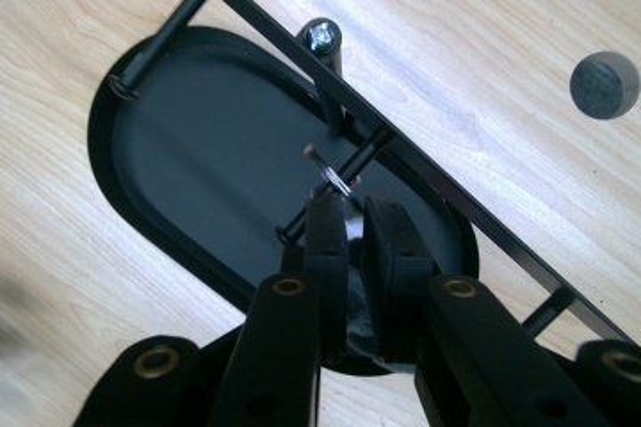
<question>I'd like to know the width of the round dark disc.</question>
<answer>4.9 cm</answer>
<question>Distance of the round dark disc from the lens?</question>
<answer>27.7 cm</answer>
